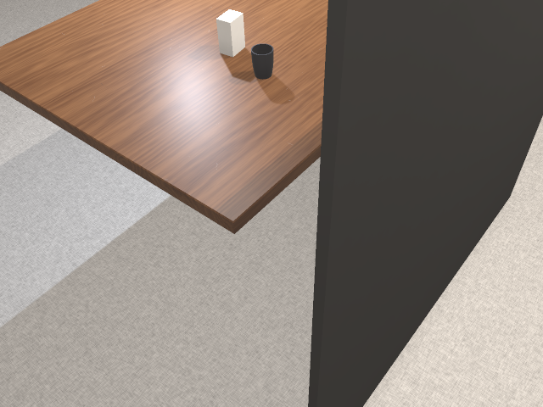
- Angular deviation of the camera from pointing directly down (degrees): 44
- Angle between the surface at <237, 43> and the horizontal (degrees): 90
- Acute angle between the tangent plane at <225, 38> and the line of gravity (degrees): 0
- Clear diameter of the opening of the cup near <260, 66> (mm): 42
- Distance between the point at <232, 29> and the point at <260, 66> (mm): 119
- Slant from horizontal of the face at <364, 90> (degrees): 90
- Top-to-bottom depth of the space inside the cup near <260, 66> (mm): 57
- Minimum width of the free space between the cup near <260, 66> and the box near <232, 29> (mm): 75
